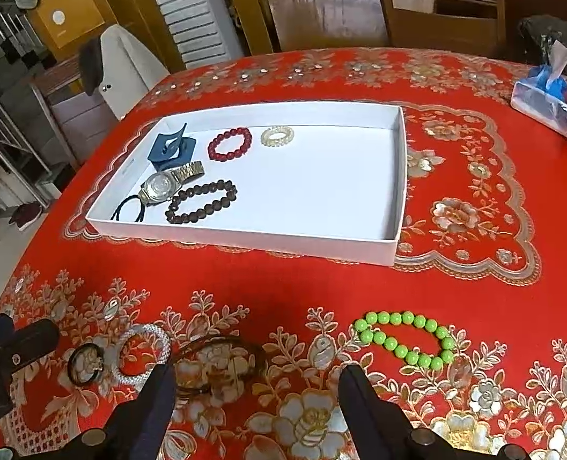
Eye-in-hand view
By what amount is the spot at pixel <48, 296> deeper than the spot at pixel <267, 277>? Report lengths in cm. Round it. Leave out the unit.

4

How far from the camera would you say the spot at pixel <353, 125> is? Report lengths in cm. Round it. Leave out the unit.

39

What's the length of the vector from the spot at pixel <223, 229> to the spot at pixel <145, 375>? Report lengths in cm. Round it. Leave out the unit.

14

Estimate how far from the lens the spot at pixel <145, 375> is. Report lengths in cm. Round it. Leave out the unit.

24

distance from camera to the spot at pixel <223, 229>? Report lengths in cm. Round it. Leave out the unit.

28

The spot at pixel <230, 23> is how far from the camera? Report lengths in cm. Round it. Leave out the unit.

113

The spot at pixel <185, 415> is how far from the camera? Report lengths in cm. Round it. Leave out the unit.

21

